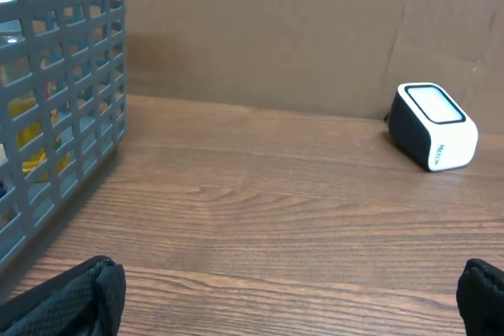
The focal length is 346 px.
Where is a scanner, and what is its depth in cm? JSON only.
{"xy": [431, 125], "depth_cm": 46.5}
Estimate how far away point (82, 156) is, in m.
0.314
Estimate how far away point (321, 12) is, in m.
0.550
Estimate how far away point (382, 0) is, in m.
0.536
